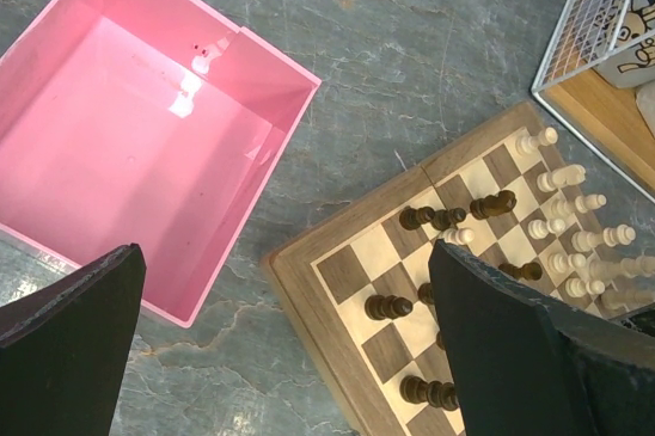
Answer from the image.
Should a centred tool travel away from or towards the right side of the frame to grab the pink tray at <110, 142>?
1: towards 2: away from

2

If the gripper and the dark pawn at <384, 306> were listed in the camera's left-to-right order, would the dark pawn come first?
1: yes 2: no

2

